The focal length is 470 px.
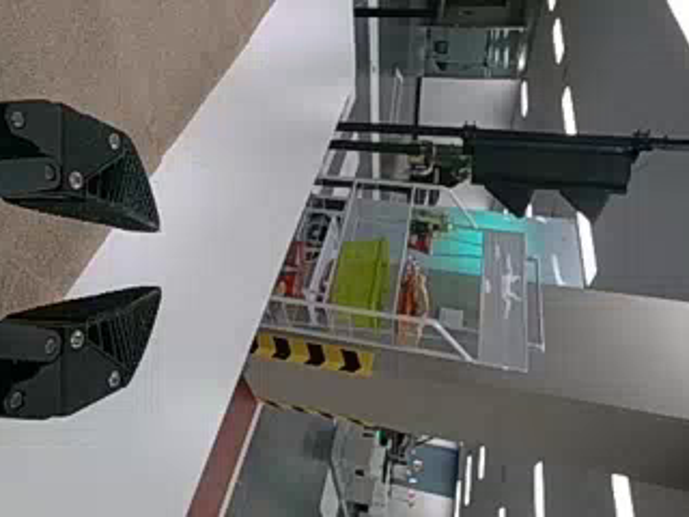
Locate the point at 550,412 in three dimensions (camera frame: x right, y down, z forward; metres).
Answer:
(1.008, 0.759, 2.350)

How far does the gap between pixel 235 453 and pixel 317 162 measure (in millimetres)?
2573

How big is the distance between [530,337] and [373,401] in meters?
0.947

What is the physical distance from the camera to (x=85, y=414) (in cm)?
34.8

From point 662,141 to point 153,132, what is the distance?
92.93 inches

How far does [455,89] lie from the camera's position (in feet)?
35.648

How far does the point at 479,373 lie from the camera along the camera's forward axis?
7.641 ft

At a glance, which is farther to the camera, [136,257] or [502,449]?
[502,449]

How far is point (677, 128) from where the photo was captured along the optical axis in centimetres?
388.8

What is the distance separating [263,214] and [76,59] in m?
0.386

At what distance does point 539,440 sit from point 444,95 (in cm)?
949.5

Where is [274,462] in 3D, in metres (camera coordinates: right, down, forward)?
(-0.584, 1.687, 3.840)

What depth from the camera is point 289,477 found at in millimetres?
4430

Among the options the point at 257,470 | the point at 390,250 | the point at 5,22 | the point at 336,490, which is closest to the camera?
the point at 5,22

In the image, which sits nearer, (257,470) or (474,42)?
(257,470)

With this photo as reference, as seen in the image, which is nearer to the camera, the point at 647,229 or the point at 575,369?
the point at 575,369

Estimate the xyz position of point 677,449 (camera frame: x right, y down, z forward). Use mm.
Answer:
(1595, 918, 2323)

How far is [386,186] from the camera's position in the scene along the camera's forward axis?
228.4 cm

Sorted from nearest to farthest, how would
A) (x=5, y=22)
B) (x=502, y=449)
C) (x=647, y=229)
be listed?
(x=5, y=22) → (x=502, y=449) → (x=647, y=229)

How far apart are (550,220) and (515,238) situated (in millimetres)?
953

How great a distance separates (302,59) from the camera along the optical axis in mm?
744

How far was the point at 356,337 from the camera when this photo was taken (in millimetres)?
2213

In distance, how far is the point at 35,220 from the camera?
0.268m
